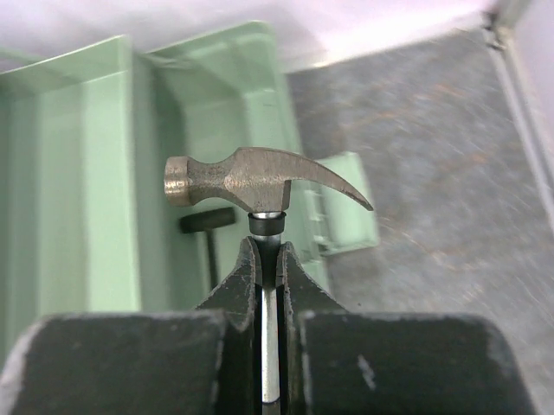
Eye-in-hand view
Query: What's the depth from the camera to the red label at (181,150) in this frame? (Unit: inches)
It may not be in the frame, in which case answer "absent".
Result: absent
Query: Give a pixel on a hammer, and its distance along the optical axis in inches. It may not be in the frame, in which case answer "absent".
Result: (260,181), 5.0 inches
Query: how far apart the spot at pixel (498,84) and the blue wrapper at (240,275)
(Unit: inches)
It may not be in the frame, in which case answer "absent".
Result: absent
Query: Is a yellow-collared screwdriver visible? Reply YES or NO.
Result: NO
